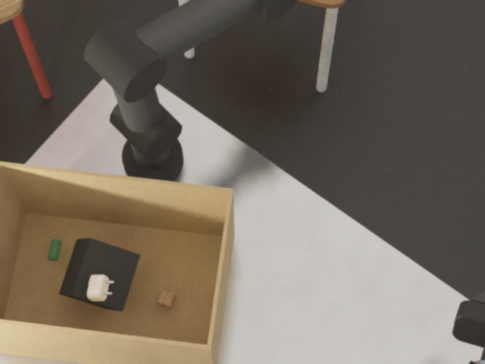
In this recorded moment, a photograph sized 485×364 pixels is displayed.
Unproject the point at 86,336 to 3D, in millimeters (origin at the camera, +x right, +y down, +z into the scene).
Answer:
(-236, 233, 1602)

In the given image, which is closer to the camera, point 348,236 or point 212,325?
point 212,325

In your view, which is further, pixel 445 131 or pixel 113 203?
pixel 445 131

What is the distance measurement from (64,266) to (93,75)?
1.168 meters

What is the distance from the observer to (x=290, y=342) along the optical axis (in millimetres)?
1805

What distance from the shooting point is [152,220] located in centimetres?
184.4

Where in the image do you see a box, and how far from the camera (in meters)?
(99, 263), 1.728 meters

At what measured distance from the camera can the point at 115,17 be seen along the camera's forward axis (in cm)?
300.1

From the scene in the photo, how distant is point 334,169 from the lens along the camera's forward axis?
9.256 ft

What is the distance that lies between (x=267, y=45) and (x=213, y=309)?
4.866 feet

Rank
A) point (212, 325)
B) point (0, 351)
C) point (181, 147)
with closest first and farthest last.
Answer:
point (212, 325) < point (0, 351) < point (181, 147)

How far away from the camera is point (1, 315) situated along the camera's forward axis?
1800 millimetres

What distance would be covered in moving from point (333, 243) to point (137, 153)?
380 mm

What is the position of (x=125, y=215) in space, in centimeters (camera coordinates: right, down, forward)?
(-20.3, 5.9, 184.0)

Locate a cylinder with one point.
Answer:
(54, 249)

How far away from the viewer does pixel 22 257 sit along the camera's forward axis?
6.108 feet

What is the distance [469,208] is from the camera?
2.778 meters

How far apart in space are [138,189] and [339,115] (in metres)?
1.257

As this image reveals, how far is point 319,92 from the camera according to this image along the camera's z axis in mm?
2909
